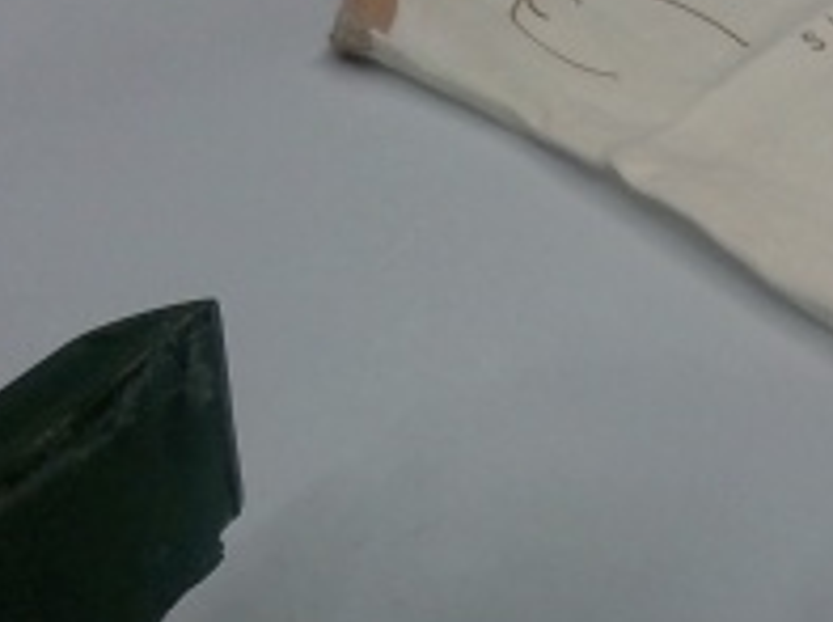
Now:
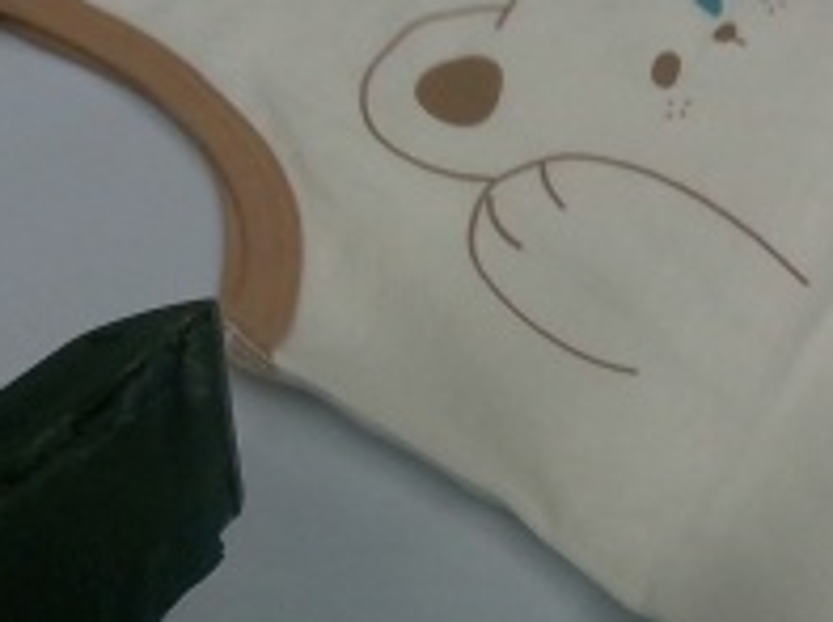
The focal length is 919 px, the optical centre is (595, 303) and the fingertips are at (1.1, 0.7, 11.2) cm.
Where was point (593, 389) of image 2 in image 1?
[584, 79]
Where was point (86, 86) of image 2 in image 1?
out of view
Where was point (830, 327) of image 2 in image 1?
[759, 65]
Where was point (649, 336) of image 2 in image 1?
[628, 61]
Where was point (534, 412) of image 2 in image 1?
[542, 86]
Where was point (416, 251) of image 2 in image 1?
[474, 13]
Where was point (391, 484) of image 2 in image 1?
[438, 110]
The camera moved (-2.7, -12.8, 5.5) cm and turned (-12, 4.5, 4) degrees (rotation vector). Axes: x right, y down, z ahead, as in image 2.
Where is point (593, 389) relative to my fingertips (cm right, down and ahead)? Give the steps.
Match in image 1: (584, 79)
Lens distortion: small
Corrected for the turn = (584, 79) rotated by (12, -4.5, -4) degrees = (484, -137)
Shift in y = -137 - 389 = -526 px
Pixels from centre = -137 - 303 = -440 px
Depth = (focal length * move down - pixels from centre * move ahead) / shift = (919 * (-12.8) - (-440) * 5.5) / (-526) = (-11763.2 - (-2420)) / (-526) = -9343.2 / (-526) = 17.8 cm
Right of the camera = (x - centre x) * depth / focal length = (593 - 595) * 17.8 / 919 = 0.0 cm
Down from the camera = (y - centre y) * depth / focal length = (389 - 303) * 17.8 / 919 = 1.7 cm
Offset = (right, down, depth) - fingertips = (0.0, 1.7, 17.8) - (1.1, 0.7, 11.2) = (-1.1, 1.0, 6.6) cm
Would the fingertips close on that exact spot? no
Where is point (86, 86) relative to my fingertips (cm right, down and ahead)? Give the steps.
Match in image 1: out of view, so can't triangulate
Estimated depth ~ 21.7 cm
Right of the camera = (x - centre x) * depth / focal length = (86 - 595) * 21.7 / 919 = -12.0 cm
Down from the camera = (y - centre y) * depth / focal length = (86 - 303) * 21.7 / 919 = -5.1 cm
Offset = (right, down, depth) - fingertips = (-12.0, -5.1, 21.7) - (1.1, 0.7, 11.2) = (-13.1, -5.8, 10.5) cm
Would the fingertips close on that exact spot? no
